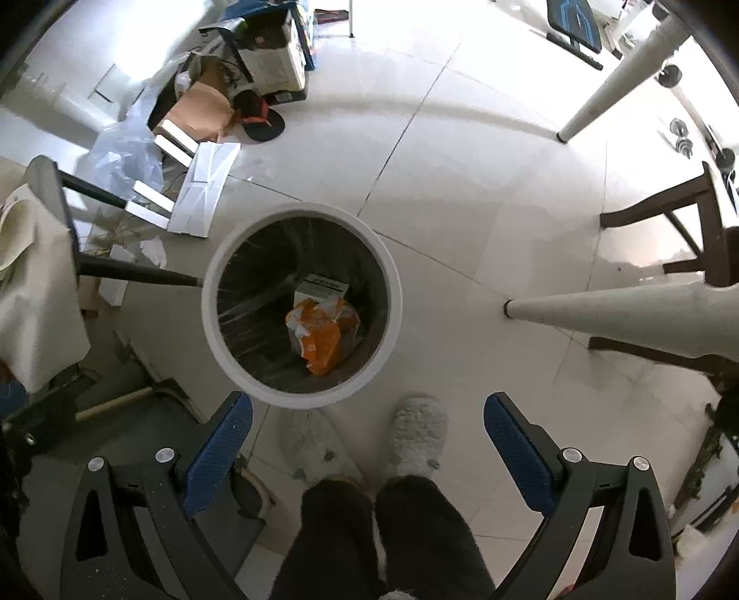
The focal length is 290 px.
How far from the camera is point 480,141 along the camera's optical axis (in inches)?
22.85

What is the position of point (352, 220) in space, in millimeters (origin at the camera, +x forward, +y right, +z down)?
(320, -17, -109)

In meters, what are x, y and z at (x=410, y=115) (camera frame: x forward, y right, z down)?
(0.584, 0.110, -0.501)

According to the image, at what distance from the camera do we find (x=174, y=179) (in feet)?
1.898

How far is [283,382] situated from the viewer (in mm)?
358

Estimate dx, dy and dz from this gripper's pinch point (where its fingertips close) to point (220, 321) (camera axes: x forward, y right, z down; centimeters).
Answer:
(21.3, -19.5, -2.7)

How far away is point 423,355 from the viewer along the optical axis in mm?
587

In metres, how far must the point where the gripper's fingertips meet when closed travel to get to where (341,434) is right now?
0.517

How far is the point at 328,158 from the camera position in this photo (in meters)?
0.591

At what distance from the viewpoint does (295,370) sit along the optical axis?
16.15 inches

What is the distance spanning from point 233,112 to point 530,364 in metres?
1.007

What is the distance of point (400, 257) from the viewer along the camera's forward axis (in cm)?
58.8

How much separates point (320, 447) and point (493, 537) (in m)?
0.601

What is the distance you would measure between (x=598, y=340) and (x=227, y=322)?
806 mm

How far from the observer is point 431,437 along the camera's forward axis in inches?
20.88

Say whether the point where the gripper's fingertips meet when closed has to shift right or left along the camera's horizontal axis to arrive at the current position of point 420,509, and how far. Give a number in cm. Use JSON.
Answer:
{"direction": "right", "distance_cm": 8.2}

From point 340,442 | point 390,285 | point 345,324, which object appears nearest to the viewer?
point 390,285

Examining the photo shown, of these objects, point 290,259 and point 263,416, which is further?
point 263,416

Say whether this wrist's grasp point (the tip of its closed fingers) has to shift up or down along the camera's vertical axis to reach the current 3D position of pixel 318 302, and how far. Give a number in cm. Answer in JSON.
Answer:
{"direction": "up", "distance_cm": 5.4}

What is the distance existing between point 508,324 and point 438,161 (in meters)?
0.407

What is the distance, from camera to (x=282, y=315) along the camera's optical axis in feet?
1.593

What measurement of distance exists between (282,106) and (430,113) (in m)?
0.390

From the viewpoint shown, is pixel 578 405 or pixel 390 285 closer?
pixel 390 285

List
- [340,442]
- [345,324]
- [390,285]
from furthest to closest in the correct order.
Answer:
1. [340,442]
2. [345,324]
3. [390,285]

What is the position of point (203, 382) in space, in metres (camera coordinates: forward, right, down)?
(0.599, -0.397, 0.168)

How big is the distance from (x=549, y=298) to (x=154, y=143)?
35.65 inches
